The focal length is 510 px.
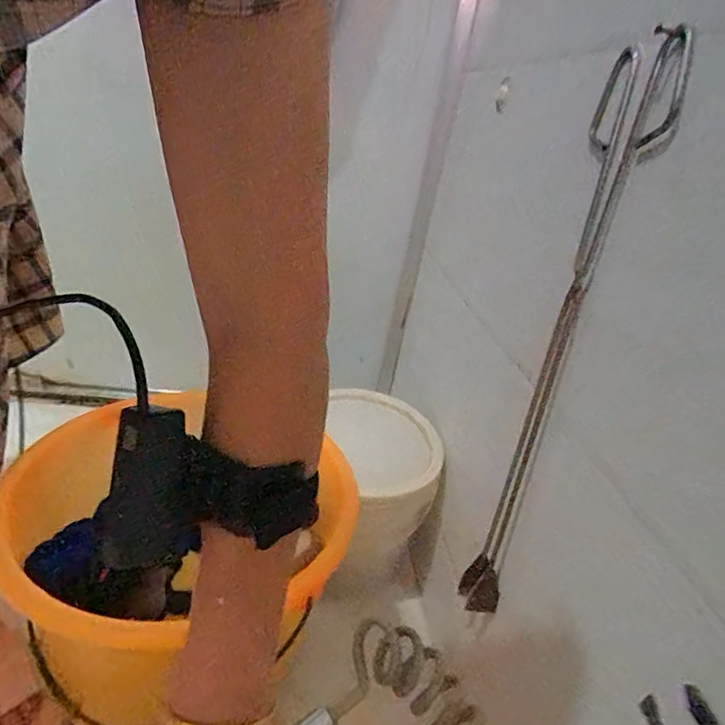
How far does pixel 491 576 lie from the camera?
0.54 m

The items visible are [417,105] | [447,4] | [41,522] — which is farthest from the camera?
[417,105]

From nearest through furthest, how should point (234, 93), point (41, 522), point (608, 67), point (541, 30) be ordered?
1. point (234, 93)
2. point (608, 67)
3. point (41, 522)
4. point (541, 30)

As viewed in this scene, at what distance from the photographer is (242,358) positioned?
0.804 feet

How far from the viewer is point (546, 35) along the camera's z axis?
571 mm

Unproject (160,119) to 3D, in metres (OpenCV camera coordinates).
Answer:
(-0.083, -0.099, 0.207)

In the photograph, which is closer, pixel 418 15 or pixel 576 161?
pixel 576 161

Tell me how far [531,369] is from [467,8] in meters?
0.61

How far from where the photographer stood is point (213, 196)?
0.22m

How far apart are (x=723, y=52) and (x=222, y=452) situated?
347 millimetres

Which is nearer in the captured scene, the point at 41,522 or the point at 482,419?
the point at 41,522

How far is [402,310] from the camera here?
1.04m

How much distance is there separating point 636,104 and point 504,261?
11.23 inches

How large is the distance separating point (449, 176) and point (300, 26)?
700 mm

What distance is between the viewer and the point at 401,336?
3.416 ft

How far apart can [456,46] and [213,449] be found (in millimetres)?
797

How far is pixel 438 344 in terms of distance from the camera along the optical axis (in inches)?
34.32

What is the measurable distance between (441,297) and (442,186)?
189mm

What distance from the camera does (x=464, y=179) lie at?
0.79 m

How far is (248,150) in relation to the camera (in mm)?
212

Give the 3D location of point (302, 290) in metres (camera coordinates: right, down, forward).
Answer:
(-0.028, -0.034, 0.239)

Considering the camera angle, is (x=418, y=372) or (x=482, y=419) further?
(x=418, y=372)

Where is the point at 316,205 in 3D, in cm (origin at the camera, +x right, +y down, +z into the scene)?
(-2.0, -6.9, 22.4)
